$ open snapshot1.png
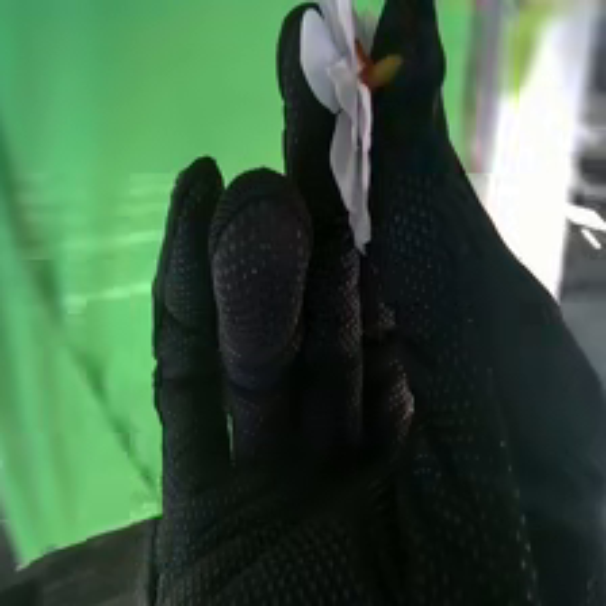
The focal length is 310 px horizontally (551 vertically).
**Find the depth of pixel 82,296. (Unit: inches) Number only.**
42

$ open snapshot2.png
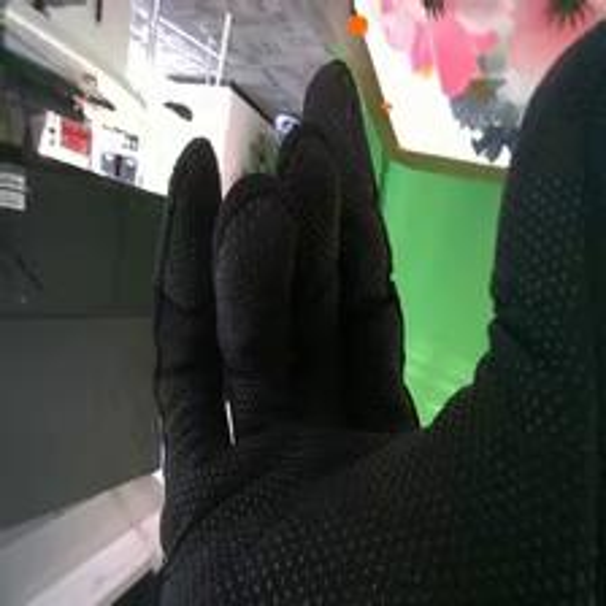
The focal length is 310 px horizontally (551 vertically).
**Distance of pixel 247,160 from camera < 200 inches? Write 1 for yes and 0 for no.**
1

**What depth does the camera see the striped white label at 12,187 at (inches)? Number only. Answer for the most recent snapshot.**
19

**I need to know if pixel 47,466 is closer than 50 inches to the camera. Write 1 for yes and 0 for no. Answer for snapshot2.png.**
1

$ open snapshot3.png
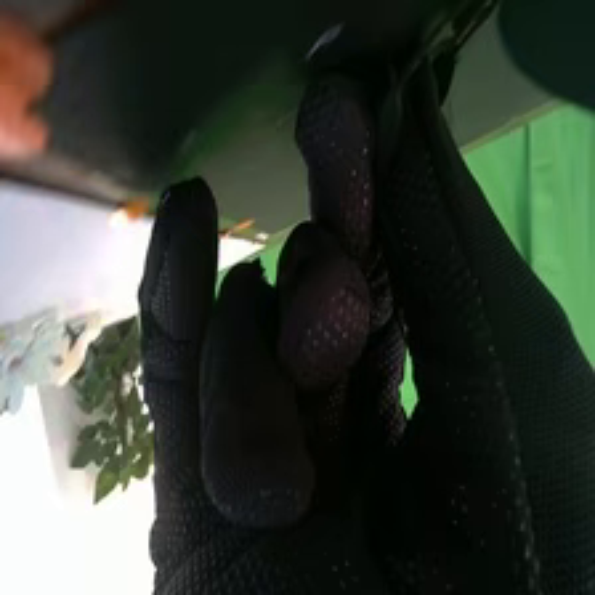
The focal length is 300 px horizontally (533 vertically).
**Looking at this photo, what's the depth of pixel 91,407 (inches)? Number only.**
104

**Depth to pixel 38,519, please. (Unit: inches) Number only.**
93

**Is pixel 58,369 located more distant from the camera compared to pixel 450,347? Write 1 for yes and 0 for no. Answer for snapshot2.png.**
0

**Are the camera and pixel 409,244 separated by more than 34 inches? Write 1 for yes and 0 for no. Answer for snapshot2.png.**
1

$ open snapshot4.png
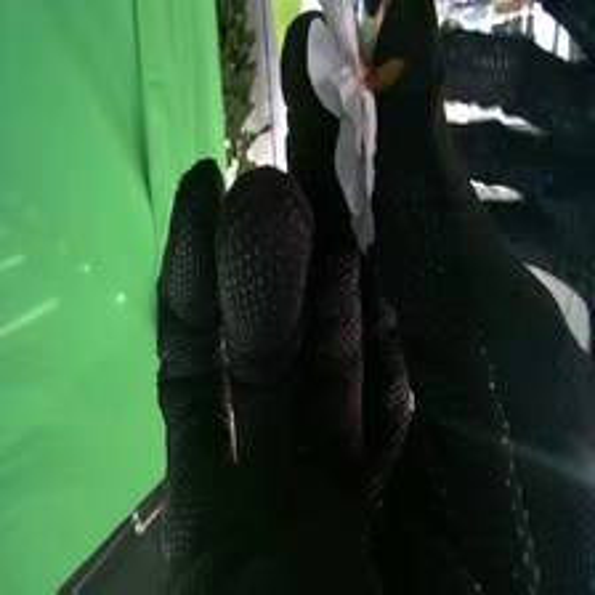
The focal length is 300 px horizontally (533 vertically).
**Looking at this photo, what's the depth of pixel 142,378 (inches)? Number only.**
44

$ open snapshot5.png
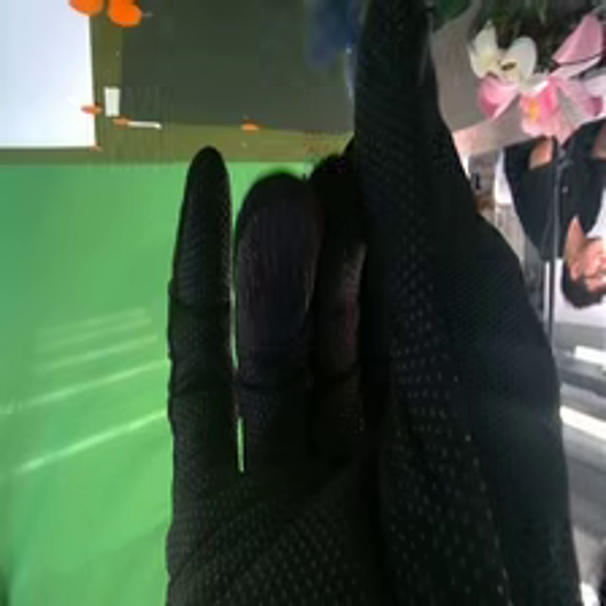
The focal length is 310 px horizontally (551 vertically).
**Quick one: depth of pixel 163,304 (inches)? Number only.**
41

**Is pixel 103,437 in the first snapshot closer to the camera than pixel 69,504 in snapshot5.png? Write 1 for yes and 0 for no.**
0

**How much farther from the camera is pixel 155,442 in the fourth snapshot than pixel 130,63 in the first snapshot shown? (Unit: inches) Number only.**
7

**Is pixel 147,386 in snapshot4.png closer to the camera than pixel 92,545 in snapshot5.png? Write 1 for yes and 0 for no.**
0

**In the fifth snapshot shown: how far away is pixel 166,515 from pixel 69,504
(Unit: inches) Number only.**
11

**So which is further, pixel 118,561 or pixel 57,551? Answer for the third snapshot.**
pixel 118,561

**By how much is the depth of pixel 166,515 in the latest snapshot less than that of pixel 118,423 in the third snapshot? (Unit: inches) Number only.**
68

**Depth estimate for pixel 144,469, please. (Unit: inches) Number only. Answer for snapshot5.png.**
41

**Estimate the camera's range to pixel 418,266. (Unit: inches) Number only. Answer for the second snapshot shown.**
50

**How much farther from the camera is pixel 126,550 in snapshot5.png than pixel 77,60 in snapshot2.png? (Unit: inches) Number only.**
23

